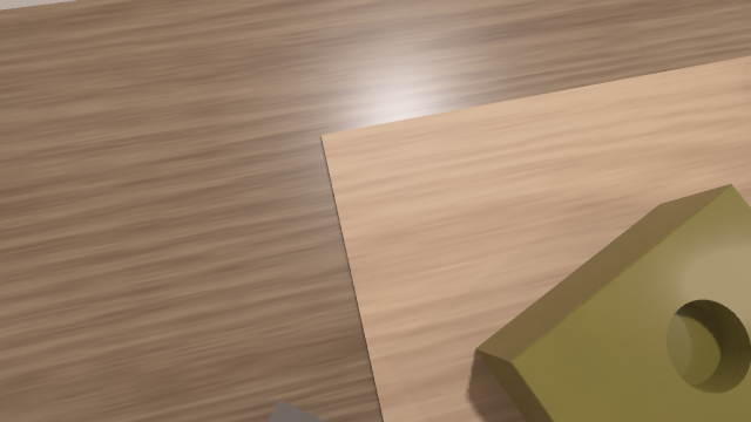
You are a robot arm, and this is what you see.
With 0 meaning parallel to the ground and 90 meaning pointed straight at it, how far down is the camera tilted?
78 degrees
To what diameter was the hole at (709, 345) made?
4 centimeters
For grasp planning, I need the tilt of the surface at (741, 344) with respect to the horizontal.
90 degrees
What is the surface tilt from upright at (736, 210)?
90 degrees
